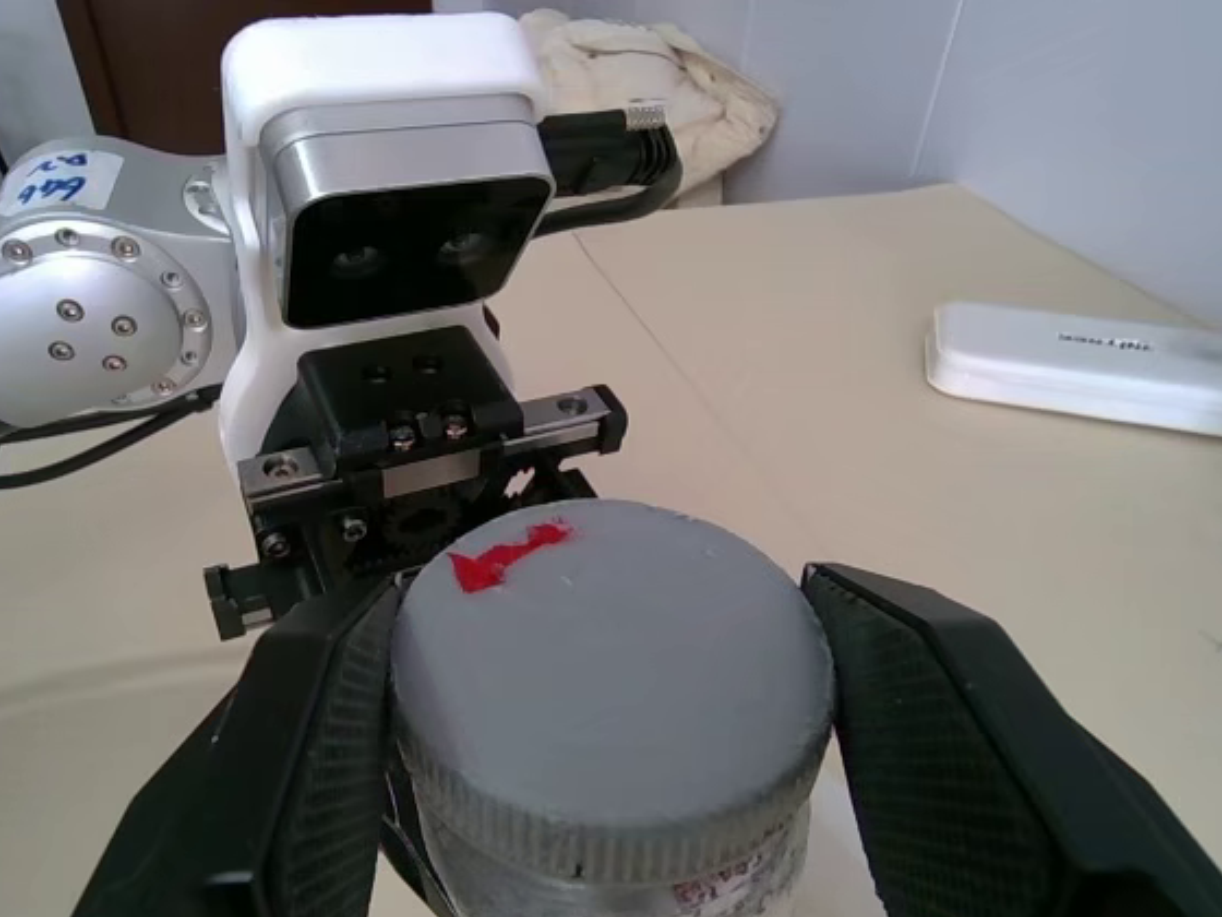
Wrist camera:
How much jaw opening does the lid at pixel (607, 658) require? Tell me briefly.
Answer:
Maybe 4.5 cm.
